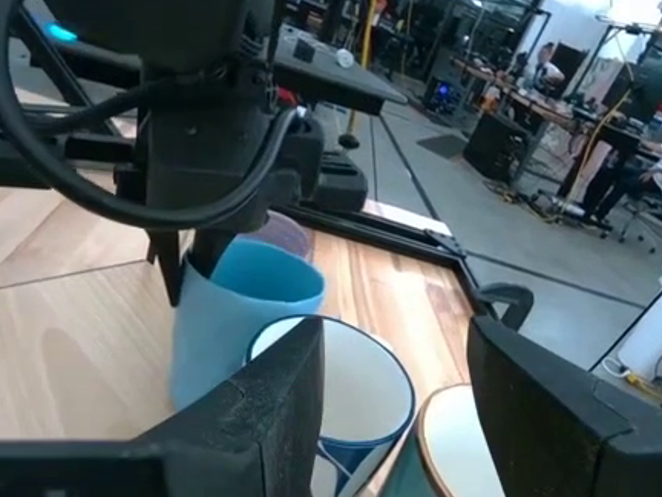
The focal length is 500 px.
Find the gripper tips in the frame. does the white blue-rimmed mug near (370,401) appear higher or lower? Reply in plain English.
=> The white blue-rimmed mug near (370,401) is lower in the frame.
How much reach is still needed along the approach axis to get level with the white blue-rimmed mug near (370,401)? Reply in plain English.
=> The approach-axis offset between the TCP and the white blue-rimmed mug near (370,401) is 10.6 cm.
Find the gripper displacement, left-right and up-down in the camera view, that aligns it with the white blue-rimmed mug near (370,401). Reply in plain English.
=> The horizontal and vertical correction to target the white blue-rimmed mug near (370,401) is 0.3 cm left and 9.9 cm down.
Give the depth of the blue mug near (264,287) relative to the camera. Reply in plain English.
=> Seen from the camera, the blue mug near (264,287) lies at a depth of 34.1 cm.
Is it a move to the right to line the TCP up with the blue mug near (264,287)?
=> No.
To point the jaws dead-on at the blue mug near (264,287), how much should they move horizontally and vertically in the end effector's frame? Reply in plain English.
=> In the gripper's frame, pointing the fingers straight at the blue mug near (264,287) calls for a shift of 7.3 cm left and 8.8 cm down.
